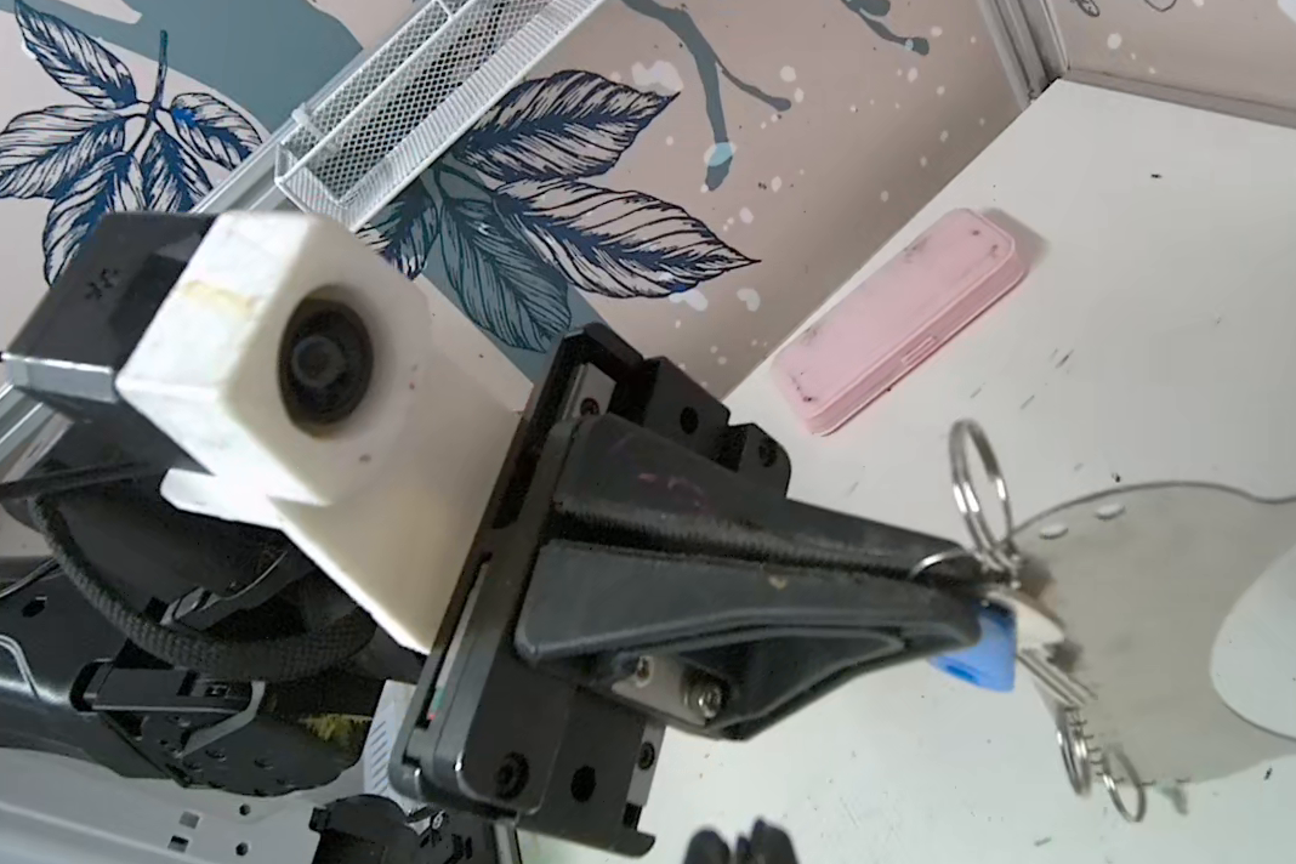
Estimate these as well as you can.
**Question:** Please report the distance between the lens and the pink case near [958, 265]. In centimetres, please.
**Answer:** 62.4

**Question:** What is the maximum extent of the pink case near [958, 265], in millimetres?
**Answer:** 202

